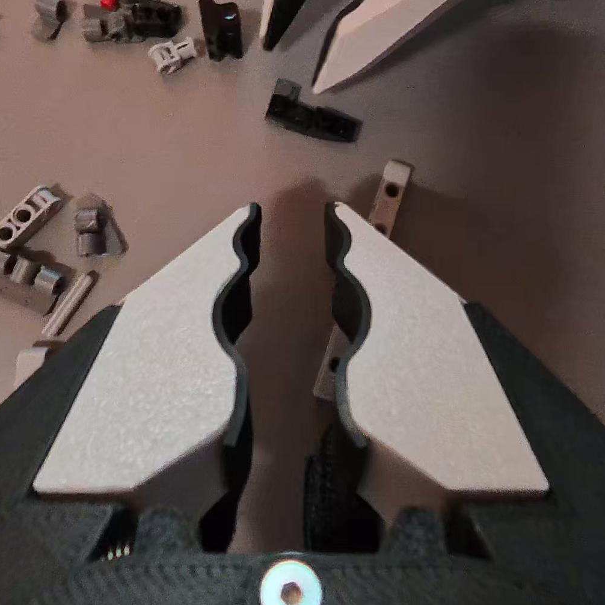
Question: Is it more than 20cm from the camera to the surface at (160, 328)? True or false?
Answer: False.

Question: What's the z-distance of the surface at (214, 280) from the camera?
Answer: 10.0cm.

Question: Range to the surface at (461, 73)?
Answer: 18.2cm.

Question: For this image, determine the depth of the surface at (142, 337).
Answer: 8.7cm.

Question: Where along the depth axis is the surface at (258, 20), counting from the camera?
Answer: 17.4cm.

